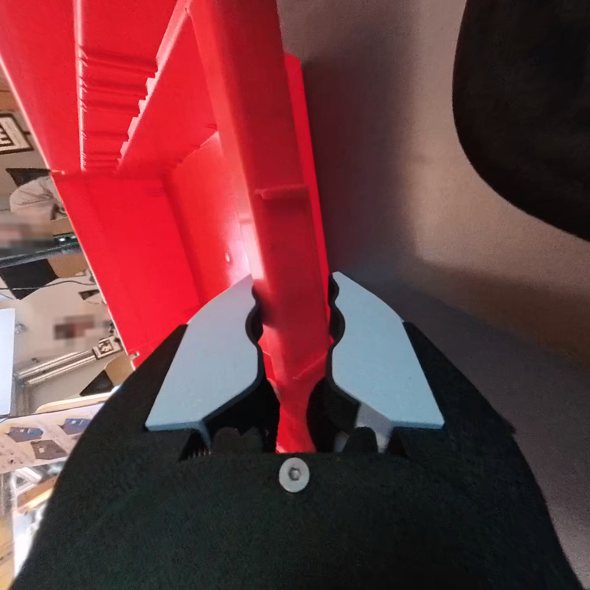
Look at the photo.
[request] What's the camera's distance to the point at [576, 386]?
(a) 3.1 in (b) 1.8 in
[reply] a
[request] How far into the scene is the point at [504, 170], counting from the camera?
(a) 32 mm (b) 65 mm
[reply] b
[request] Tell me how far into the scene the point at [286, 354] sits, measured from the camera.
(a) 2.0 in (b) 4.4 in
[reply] b
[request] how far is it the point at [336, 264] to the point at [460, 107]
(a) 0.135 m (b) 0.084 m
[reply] b
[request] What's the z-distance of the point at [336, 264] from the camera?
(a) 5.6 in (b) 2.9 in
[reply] a
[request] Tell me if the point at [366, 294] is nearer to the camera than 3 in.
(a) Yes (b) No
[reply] b
